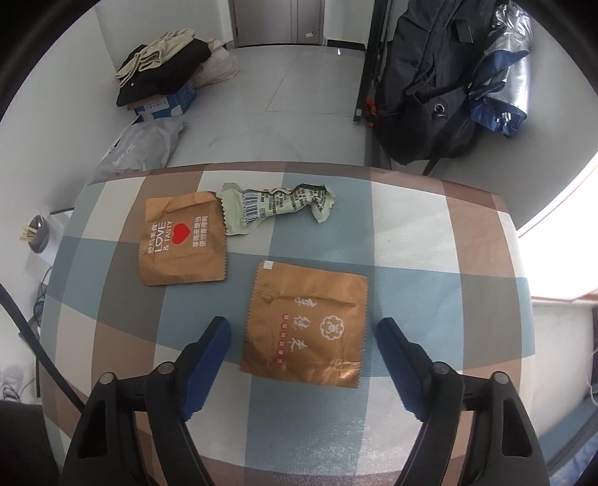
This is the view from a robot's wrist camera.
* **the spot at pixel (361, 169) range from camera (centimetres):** 16.0
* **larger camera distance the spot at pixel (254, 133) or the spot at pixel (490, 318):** spot at pixel (254, 133)
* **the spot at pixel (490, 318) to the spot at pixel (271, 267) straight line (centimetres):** 15.2
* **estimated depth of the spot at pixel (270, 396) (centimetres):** 10.5
